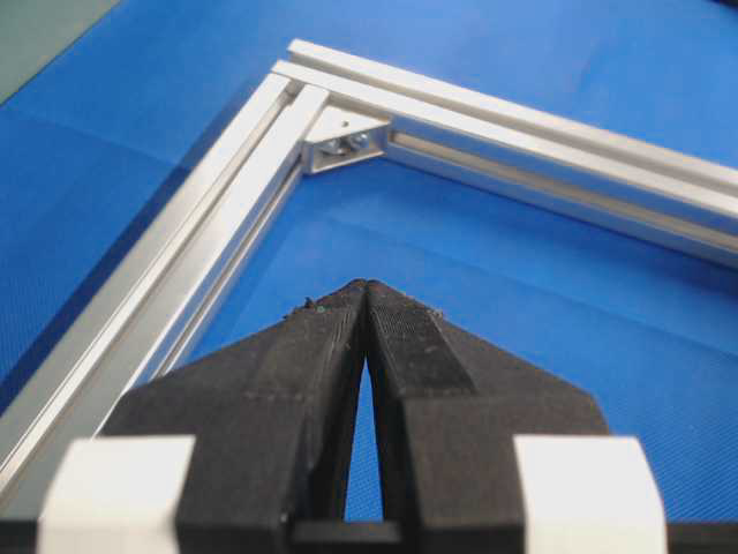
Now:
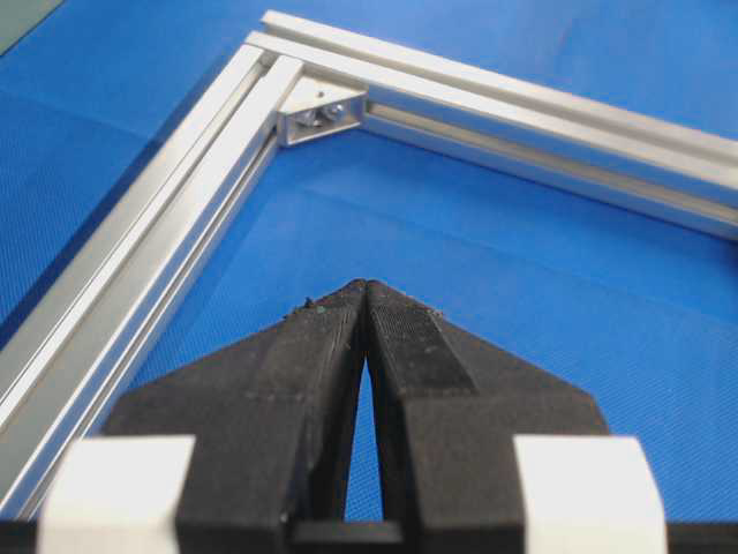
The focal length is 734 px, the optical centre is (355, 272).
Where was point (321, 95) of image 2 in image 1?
[345, 124]
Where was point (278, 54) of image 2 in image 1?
[304, 83]
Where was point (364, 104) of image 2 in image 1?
[388, 134]
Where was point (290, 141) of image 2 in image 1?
[314, 169]
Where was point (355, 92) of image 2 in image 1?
[379, 122]
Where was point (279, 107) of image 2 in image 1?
[305, 136]
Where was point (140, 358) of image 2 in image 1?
hidden
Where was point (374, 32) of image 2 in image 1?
[395, 61]
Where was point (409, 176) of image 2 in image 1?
[430, 204]
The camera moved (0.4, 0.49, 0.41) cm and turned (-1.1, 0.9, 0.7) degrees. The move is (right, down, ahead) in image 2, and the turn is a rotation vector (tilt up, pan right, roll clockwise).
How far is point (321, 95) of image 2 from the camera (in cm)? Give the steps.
Match in image 1: (345, 124)
Lens distortion: small
With the camera's turn undone = (345, 124) rotated by (1.1, -0.9, -0.7) degrees = (331, 109)
Disparity in y = 109 - 95 = 14 px
Pixels from centre = 109 - 272 = -163 px
Depth = (focal length × move down - pixels from centre × move ahead) / disparity = (734 × 0.49 - (-163) × 0.41) / 14 = (359.66 - (-66.83)) / 14 = 426.49 / 14 = 30.5 cm
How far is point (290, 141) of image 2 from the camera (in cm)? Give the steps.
Match in image 1: (314, 169)
Lens distortion: small
With the camera's turn undone = (314, 169) rotated by (1.1, -0.9, -0.7) degrees = (301, 155)
Disparity in y = 155 - 141 = 14 px
Pixels from centre = 155 - 272 = -117 px
Depth = (focal length × move down - pixels from centre × move ahead) / disparity = (734 × 0.49 - (-117) × 0.41) / 14 = (359.66 - (-47.97)) / 14 = 407.63 / 14 = 29.1 cm
